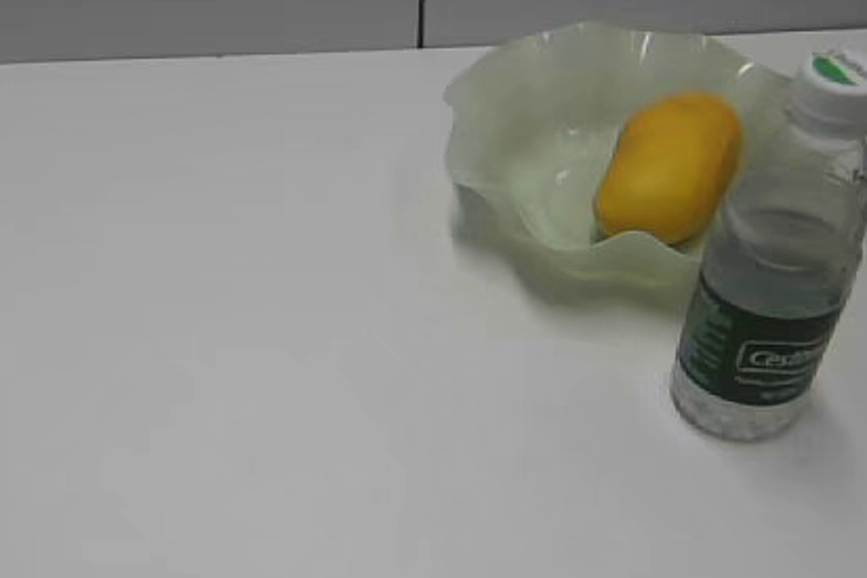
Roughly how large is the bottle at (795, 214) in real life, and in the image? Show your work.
Physical size ≈ 17.1 cm
Endpoints: (721, 437), (849, 52)
Apparent size = sqrt((849 - 721)^2 + (437 - 52)^2) = 406 px
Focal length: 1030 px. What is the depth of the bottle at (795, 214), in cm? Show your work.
Distance = focal length * physical size / apparent size = 1030 * 17.1 / 406 = 43.4 cm
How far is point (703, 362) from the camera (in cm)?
44.9
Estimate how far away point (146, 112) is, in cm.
64.1
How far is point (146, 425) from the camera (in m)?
0.467
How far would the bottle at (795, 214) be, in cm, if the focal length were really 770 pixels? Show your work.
Distance = focal length * physical size / apparent size = 770 * 17.1 / 406 = 32.4 cm
